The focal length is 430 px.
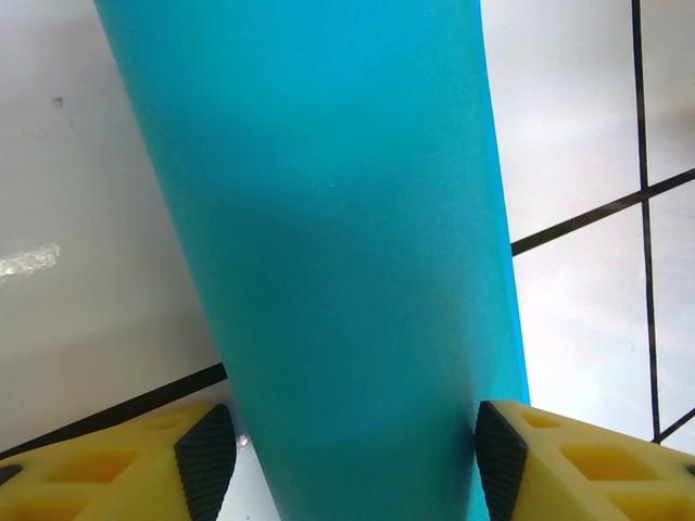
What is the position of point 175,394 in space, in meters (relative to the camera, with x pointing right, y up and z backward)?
(-0.035, -0.027, -0.088)

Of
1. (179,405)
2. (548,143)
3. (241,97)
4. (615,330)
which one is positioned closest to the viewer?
(241,97)

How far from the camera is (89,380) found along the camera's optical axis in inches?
3.16

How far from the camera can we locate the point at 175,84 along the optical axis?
6.9 cm

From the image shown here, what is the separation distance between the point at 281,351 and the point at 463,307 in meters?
0.044

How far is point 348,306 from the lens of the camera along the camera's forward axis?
0.080 meters

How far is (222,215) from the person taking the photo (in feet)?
0.247

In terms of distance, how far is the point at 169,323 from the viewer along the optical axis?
85 mm

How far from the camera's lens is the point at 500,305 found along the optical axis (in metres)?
0.115

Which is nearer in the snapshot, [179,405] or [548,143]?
[179,405]

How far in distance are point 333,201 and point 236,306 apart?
0.027m

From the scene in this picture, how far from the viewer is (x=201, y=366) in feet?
0.292

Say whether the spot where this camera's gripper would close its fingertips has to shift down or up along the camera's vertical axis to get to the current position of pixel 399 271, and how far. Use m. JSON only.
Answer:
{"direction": "up", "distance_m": 0.032}

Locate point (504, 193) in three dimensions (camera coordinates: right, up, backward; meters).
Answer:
(0.043, 0.019, -0.117)

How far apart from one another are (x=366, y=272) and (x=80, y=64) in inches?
2.41

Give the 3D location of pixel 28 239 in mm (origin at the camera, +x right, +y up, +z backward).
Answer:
(-54, 4, -73)

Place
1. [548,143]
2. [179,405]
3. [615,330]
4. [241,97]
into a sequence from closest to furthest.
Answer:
1. [241,97]
2. [179,405]
3. [548,143]
4. [615,330]

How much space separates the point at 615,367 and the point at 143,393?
0.496ft

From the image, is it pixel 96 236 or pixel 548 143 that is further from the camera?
pixel 548 143

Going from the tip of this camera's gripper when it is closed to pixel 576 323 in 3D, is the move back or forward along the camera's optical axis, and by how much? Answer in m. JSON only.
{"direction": "forward", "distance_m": 0.044}

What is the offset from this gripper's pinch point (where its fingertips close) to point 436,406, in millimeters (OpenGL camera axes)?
(18, 3, 0)

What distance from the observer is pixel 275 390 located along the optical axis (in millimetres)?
85

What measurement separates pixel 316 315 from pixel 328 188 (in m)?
0.023

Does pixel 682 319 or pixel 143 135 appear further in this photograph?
pixel 682 319

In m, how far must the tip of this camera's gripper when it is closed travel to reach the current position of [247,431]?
0.024

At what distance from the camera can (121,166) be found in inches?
3.04

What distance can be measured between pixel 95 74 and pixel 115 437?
0.062 metres
